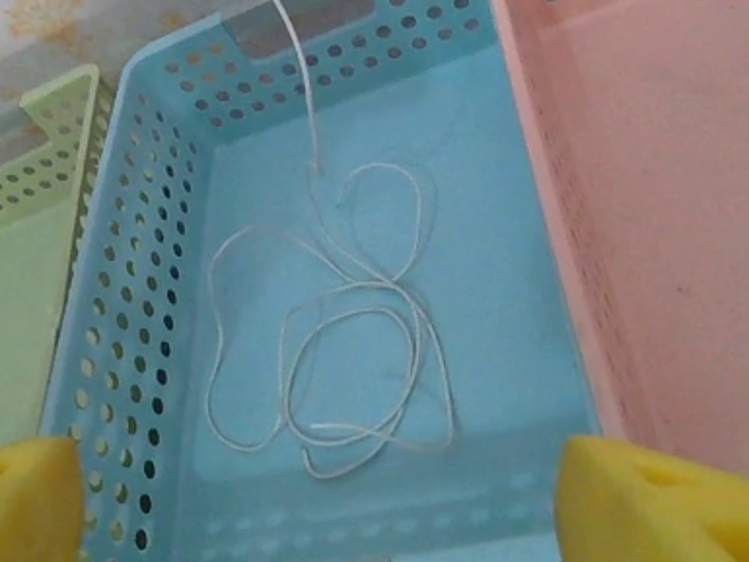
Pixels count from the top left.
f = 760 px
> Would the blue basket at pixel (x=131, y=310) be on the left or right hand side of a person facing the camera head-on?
right
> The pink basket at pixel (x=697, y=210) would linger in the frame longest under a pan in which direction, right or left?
right
